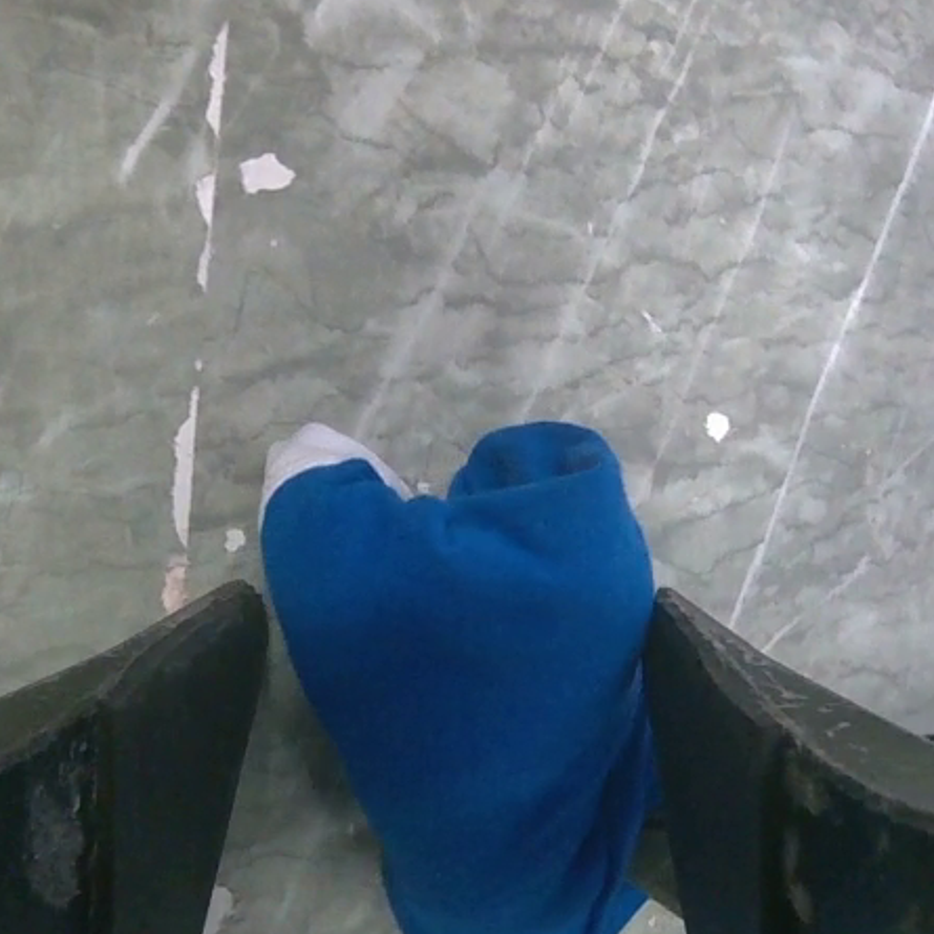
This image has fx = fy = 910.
[request] How far is the blue cloth at (462, 603) laterally from where the fingertips are? Use millimetres. Reply in plain English.
[reply] For the blue cloth at (462, 603): 3 millimeters to the right.
